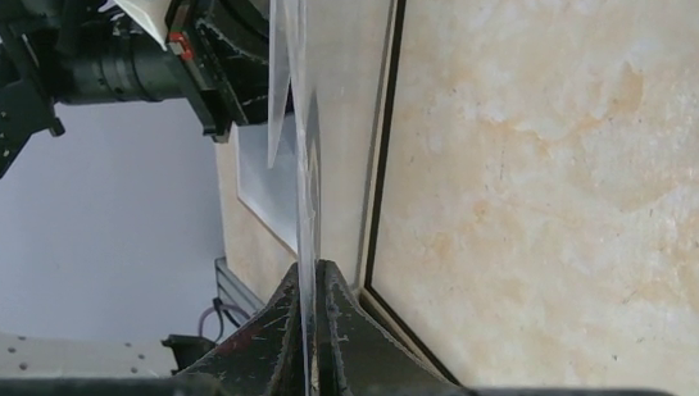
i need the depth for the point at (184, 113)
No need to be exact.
It's about 0.85 m away.
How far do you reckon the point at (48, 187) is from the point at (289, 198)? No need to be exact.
My estimate is 0.43 m.
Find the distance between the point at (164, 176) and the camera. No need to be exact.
Roughly 0.86 m from the viewpoint.
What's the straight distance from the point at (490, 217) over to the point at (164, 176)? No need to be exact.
~0.66 m
